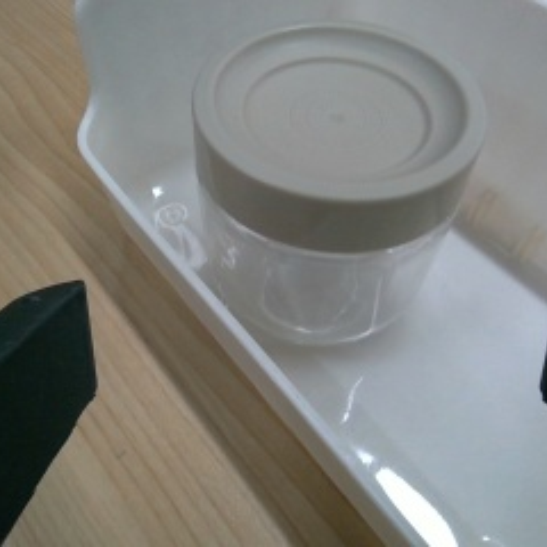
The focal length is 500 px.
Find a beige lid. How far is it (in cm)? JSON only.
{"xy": [338, 115], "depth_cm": 13.9}
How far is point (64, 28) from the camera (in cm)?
32.0
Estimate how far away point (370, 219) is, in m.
0.12
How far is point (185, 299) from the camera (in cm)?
18.0
